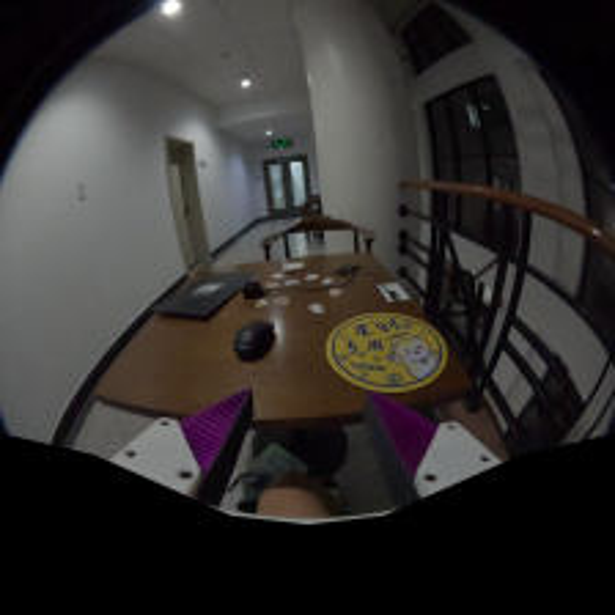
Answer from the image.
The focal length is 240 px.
Q: Is the point at x=297, y=212 at less than 400 centimeters from the camera?
A: No.
Q: Pick the farther one: the point at x=481, y=182 or the point at x=333, y=462.
A: The point at x=481, y=182.
Q: Compare the depth of the black mouse and the point at x=215, y=160. Which is farther?
A: The point at x=215, y=160.
Q: Tell me the distance between the dark closed laptop @ x=207, y=295 and the point at x=374, y=476. I need it in centimeters.
A: 93.9 centimeters.
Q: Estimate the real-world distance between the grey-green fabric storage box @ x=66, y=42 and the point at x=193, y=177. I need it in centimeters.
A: I don't see any grey-green fabric storage box in this image.
